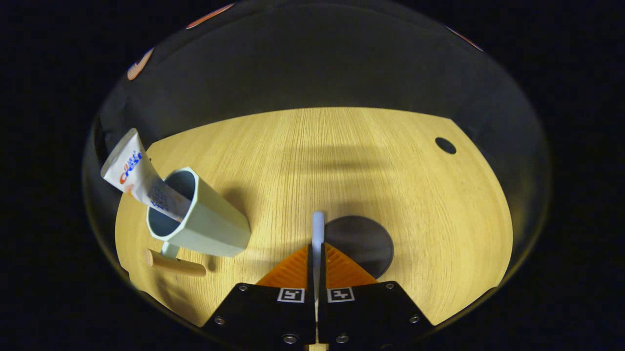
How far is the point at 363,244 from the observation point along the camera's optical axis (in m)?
0.133

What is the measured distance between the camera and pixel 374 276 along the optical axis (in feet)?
0.367

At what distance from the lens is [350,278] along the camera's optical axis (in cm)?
8.1

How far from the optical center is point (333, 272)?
0.297ft

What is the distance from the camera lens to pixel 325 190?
173 mm

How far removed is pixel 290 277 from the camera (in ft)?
0.280

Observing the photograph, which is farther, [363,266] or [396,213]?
[396,213]

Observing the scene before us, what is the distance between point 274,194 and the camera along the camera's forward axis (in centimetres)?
17.5

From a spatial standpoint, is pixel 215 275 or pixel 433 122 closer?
pixel 215 275

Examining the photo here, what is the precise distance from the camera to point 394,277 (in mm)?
109

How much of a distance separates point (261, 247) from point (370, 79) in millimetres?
318

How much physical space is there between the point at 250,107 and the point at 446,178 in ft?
1.254

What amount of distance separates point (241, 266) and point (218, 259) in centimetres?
3.2

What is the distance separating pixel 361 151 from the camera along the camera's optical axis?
0.207 m

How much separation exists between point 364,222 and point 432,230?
0.086 metres

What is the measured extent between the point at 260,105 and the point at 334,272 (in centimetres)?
33.0

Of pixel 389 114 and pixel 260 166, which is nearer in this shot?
pixel 260 166

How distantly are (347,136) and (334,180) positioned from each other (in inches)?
3.69

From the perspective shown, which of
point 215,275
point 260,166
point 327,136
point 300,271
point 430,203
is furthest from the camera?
point 327,136

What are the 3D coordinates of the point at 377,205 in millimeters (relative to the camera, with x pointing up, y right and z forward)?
(-30, 67, 158)

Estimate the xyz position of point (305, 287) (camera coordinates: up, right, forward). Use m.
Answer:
(-0.074, -0.005, 0.074)

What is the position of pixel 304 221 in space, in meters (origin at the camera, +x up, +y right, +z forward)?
(-0.046, -0.010, 0.154)

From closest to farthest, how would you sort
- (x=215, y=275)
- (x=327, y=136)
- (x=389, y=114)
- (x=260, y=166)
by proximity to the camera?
(x=215, y=275) → (x=260, y=166) → (x=327, y=136) → (x=389, y=114)
